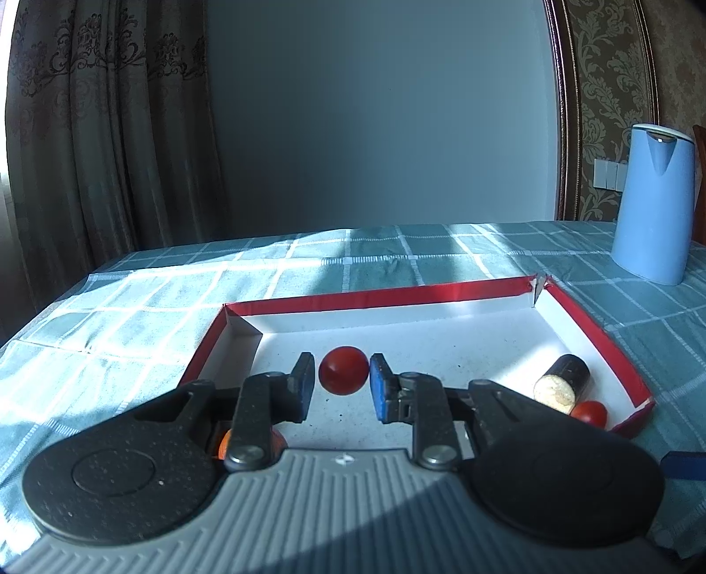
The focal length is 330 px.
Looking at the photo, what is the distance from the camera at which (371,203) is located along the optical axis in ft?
3.699

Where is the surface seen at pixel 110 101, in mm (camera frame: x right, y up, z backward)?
(-672, 512, -665)

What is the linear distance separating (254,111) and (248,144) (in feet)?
0.431

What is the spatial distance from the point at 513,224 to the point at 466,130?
1.692ft

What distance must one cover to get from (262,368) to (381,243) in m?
0.318

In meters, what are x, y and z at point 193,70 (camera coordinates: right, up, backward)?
(-0.589, 0.819, -1.003)

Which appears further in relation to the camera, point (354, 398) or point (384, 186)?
point (384, 186)

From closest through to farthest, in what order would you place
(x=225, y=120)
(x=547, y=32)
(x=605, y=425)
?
1. (x=605, y=425)
2. (x=547, y=32)
3. (x=225, y=120)

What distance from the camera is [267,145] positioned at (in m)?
1.127

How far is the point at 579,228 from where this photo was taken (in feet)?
1.826

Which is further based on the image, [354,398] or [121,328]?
[121,328]

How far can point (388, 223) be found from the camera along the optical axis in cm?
114.3

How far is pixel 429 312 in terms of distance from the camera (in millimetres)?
303

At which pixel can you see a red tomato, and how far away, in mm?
(343,370), 135 mm

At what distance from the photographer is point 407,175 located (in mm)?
1053

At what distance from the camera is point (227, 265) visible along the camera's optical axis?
1.519ft

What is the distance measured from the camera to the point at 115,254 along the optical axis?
745mm

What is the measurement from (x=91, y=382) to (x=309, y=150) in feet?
3.385
